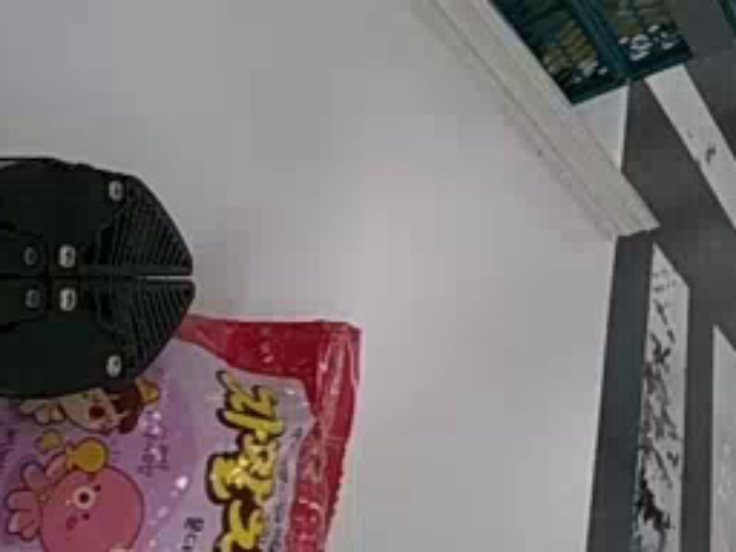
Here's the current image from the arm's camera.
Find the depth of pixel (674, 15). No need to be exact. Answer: Roughly 18 inches
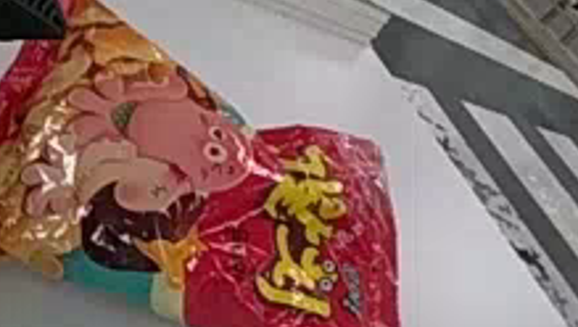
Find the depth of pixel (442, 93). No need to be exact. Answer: Roughly 130 inches
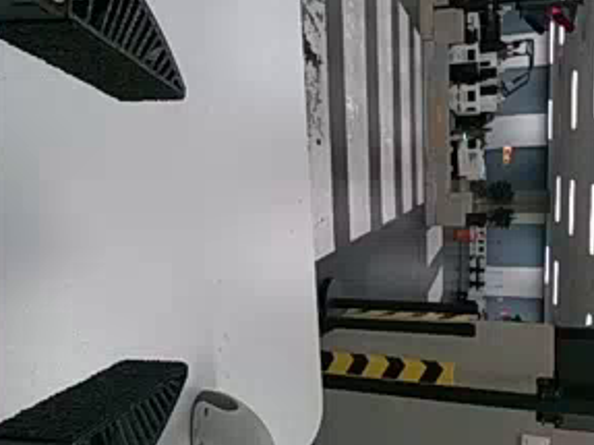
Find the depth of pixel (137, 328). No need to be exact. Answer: Roughly 13 inches
